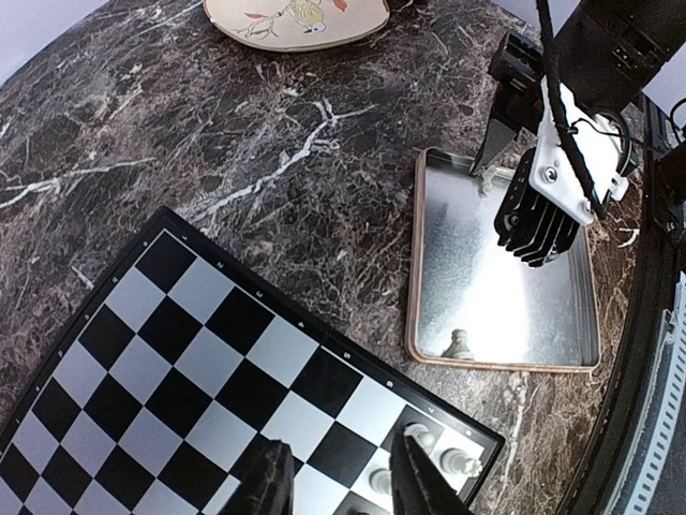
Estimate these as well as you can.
Q1. Vertically, in the tool's frame, how far is it from the tool tip's line to the white pawn near (456, 461)? Tell me briefly.
A1. 10.2 cm down in the tool frame.

Q2. Tell me how far the end effector's fingertips are from the round beige plate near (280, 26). Tell me briefly.
A2. About 37.7 cm straight-line.

Q3. Is the board near (187, 364) rightward of where the gripper currently is? Write 1 for yes and 0 for no.
A3. 0

Q4. In the left-right direction, how far is the white pawn near (456, 461) from the fingers? Tell me briefly.
A4. Looks like 7.1 cm right.

Q5. Along the approach vector, what's the offset from the TCP to the board near (187, 364)? Answer in a sentence.
A5. That'd be 9.5 cm.

Q6. How far forward must the end effector still travel before its fingertips draw even with the white pawn near (456, 461)? Tell me briefly.
A6. 6.3 cm in the pointing direction.

